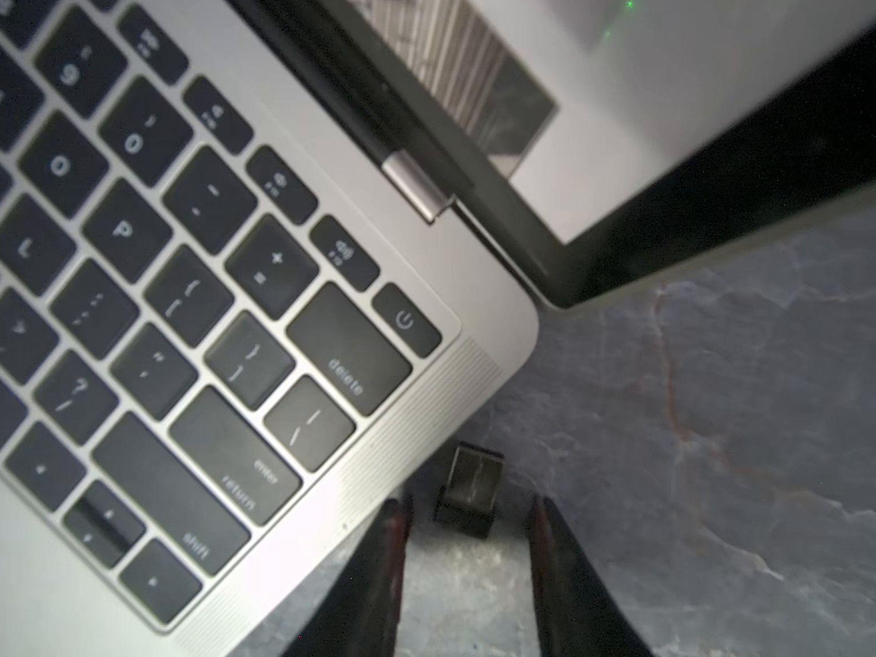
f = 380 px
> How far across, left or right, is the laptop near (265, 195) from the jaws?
The off-center distance of the laptop near (265, 195) from the gripper centerline is 4.4 centimeters to the left.
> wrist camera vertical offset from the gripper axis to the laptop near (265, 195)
To line the gripper up with the laptop near (265, 195) in its own frame, it must move 7.1 centimeters up.
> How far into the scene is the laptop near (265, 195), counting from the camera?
The camera sees the laptop near (265, 195) at a depth of 8.3 centimeters.
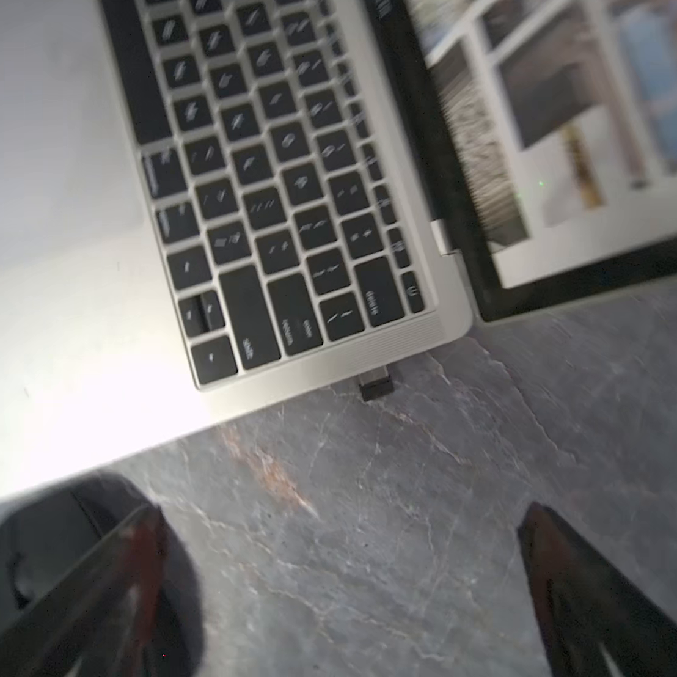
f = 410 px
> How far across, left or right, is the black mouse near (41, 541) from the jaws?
The off-center distance of the black mouse near (41, 541) from the gripper centerline is 11.3 centimeters to the left.
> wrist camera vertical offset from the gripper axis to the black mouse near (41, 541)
To line the gripper up with the black mouse near (41, 541) in its own frame, it must move 5.6 centimeters down.
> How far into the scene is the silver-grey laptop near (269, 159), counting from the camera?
The camera sees the silver-grey laptop near (269, 159) at a depth of 18.3 centimeters.
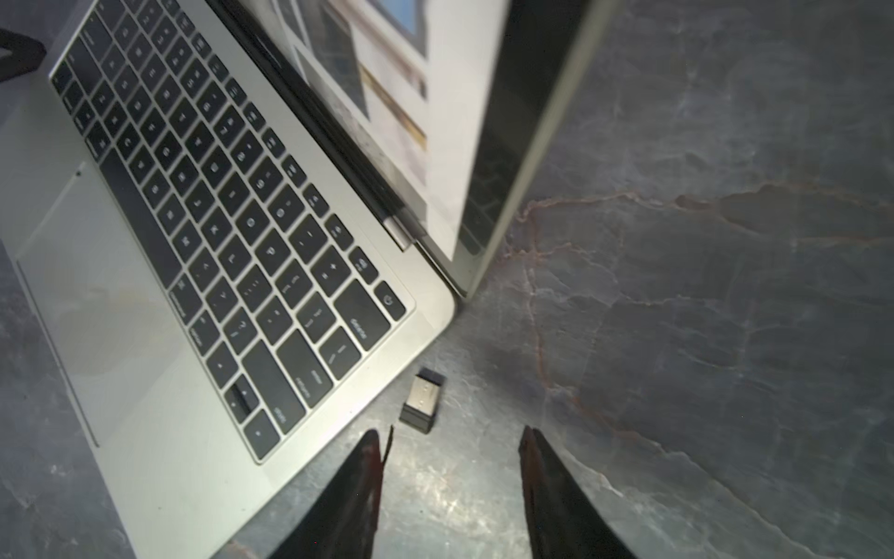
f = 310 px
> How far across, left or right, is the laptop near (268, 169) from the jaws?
The off-center distance of the laptop near (268, 169) from the gripper centerline is 9.1 centimeters to the left.
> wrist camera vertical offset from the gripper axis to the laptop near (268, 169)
To line the gripper up with the laptop near (268, 169) in its own frame, it must move 6.1 centimeters up.
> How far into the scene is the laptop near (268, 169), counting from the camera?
The camera sees the laptop near (268, 169) at a depth of 15.4 centimeters.
